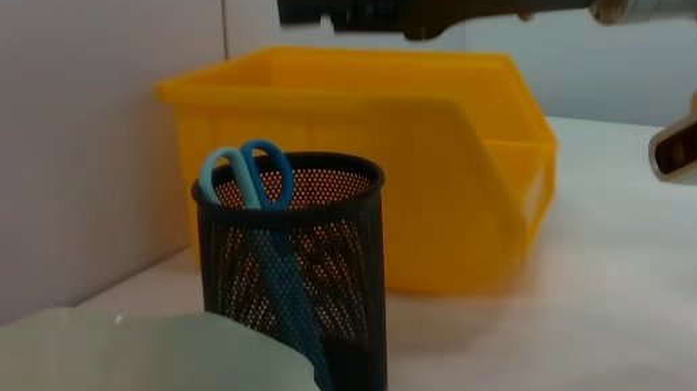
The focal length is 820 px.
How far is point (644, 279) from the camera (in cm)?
49.1
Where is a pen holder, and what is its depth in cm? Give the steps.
Location: (295, 273)
Opposite edges: (203, 286), (383, 283)
Apparent size = sqrt((383 - 203)^2 + (286 - 283)^2) = 180 px
Actual size: about 7.5 cm
Distance = focal length * actual size / apparent size = 820 * 7.5 / 180 = 34.2 cm
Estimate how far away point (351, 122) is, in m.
0.448
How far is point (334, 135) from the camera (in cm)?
45.4
